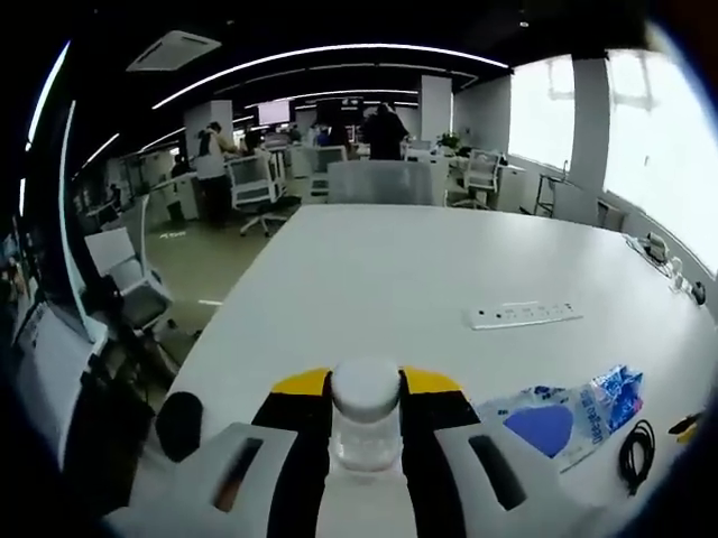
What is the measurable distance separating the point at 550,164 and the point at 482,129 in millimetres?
2304

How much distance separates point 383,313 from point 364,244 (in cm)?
24.4

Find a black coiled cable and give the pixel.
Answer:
(637, 454)

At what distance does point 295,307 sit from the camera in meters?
0.390

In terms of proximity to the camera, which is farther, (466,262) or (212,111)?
(212,111)

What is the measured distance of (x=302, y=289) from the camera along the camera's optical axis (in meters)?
0.431

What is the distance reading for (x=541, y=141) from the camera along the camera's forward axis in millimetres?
2483

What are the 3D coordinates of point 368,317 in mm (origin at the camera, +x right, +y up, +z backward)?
(4, -82, -372)

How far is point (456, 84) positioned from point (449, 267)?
20.836 ft

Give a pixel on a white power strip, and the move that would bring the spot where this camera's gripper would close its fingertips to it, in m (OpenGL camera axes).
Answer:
[525, 314], offset (0.294, -0.038, -0.231)

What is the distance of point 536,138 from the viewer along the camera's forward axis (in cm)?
257.7

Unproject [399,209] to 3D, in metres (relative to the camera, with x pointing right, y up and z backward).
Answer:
(0.121, 0.202, -0.818)

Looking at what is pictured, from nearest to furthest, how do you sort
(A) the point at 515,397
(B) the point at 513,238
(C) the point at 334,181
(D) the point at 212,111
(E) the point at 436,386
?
(E) the point at 436,386
(A) the point at 515,397
(B) the point at 513,238
(C) the point at 334,181
(D) the point at 212,111

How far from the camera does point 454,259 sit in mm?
519

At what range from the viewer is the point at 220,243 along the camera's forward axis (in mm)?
2394

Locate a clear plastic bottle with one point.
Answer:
(366,418)

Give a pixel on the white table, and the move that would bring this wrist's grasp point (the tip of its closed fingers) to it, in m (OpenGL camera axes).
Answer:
[370, 269], offset (0.013, 0.043, -0.364)

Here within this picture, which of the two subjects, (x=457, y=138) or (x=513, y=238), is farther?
(x=457, y=138)

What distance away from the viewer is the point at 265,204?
2.427 m

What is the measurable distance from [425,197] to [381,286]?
24.82 inches

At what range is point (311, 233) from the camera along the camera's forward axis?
0.641 meters
